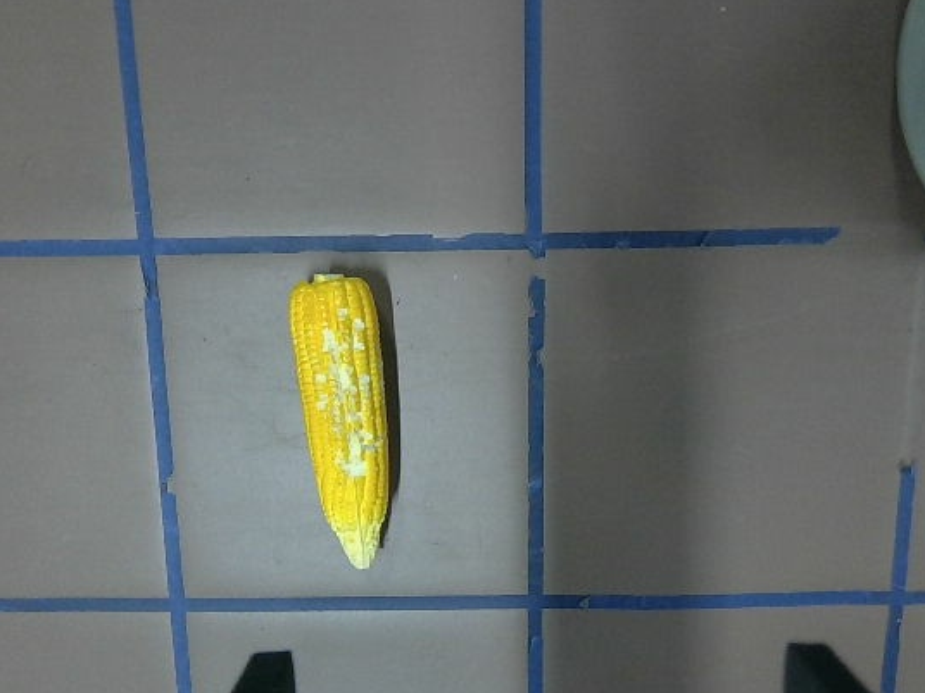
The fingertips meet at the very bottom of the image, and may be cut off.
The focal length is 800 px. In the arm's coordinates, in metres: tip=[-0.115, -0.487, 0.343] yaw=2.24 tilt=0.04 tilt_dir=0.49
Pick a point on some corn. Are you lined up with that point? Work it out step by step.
Corn: at (333, 316)
Going straight down, the gripper lands at: (497, 390)
Offset right in the image ≈ -0.091 m
Offset up in the image ≈ 0.052 m
Image right, in the arm's axes = (cos(yaw), sin(yaw)) = (cos(2.24), sin(2.24)) = (-0.620, 0.784)
Image up, in the arm's axes = (-sin(yaw), cos(yaw)) = (-0.784, -0.620)
Move = offset right * image right + offset up * image up = -0.091 * (-0.620, 0.784) + 0.052 * (-0.784, -0.620) = (0.016, -0.104) m
Target = tip + move = (-0.115, -0.487) + (0.016, -0.104) = (-0.099, -0.591) m
Distance to move = sqrt(0.016^2 + (-0.104)^2) = 0.105 m
Lined up (within 0.02 m)? 0.105 >= 0.02, so no
